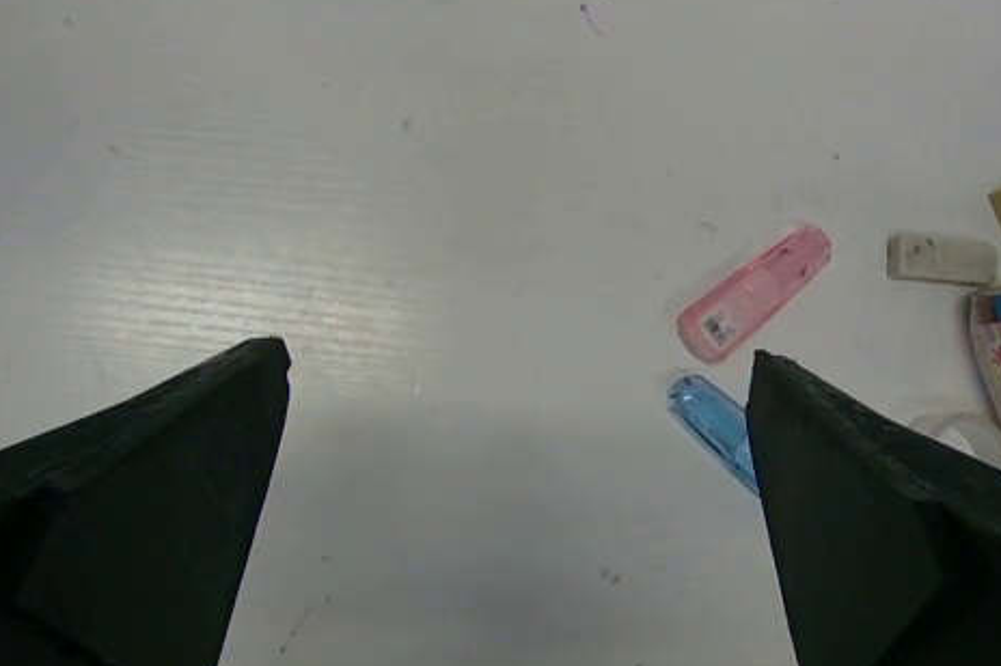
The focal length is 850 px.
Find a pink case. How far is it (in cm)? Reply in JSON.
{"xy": [725, 317], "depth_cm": 37.2}
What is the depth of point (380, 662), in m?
0.334
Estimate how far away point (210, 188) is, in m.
0.342
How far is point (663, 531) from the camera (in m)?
0.366
